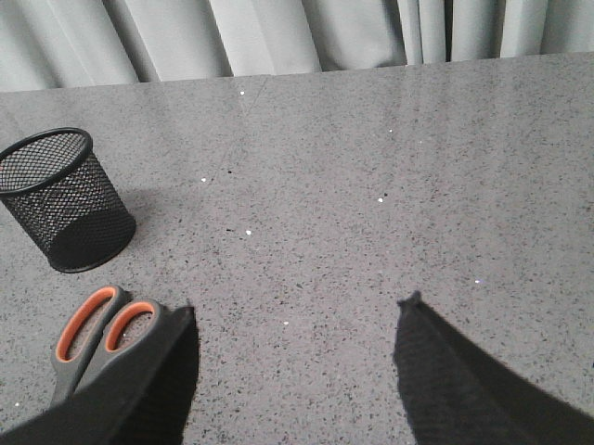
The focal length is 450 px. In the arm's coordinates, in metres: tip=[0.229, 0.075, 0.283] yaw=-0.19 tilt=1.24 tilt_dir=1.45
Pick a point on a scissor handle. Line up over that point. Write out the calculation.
Scissor handle: pixel (69, 368)
Where the gripper would land: below the image
Gap right in the image ≈ -0.197 m
Gap up in the image ≈ 0.109 m
Image right, in the arm's axes = (cos(yaw), sin(yaw)) = (cos(-0.19), sin(-0.19)) = (0.982, -0.189)
Image up, in the arm's axes = (-sin(yaw), cos(yaw)) = (0.189, 0.982)
Move = gap right × image right + gap up × image up = -0.197 × (0.982, -0.189) + 0.109 × (0.189, 0.982) = (-0.173, 0.144) m
Target = tip + move = (0.229, 0.075) + (-0.173, 0.144) = (0.056, 0.219) m
Length of the move = √((-0.173)² + 0.144²) = 0.225 m
Lined up to begin with (within 0.02 m)? 0.225 ≥ 0.02, so no
